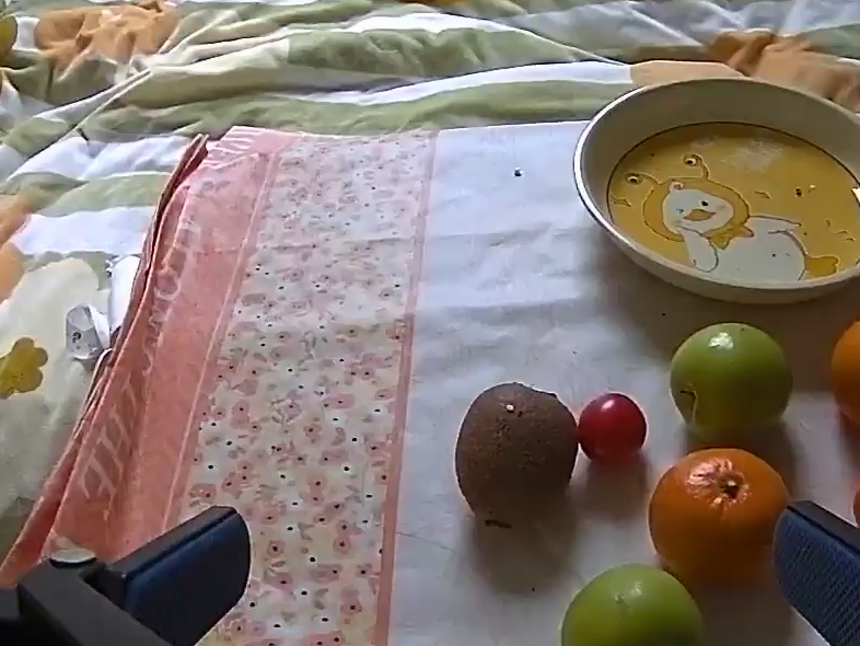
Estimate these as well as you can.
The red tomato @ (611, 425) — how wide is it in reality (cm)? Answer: 3.1 centimetres
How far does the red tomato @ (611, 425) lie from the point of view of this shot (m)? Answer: 0.358 metres
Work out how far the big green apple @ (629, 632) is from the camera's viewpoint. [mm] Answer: 276 millimetres
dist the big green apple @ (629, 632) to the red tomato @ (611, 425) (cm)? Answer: 10.6 centimetres
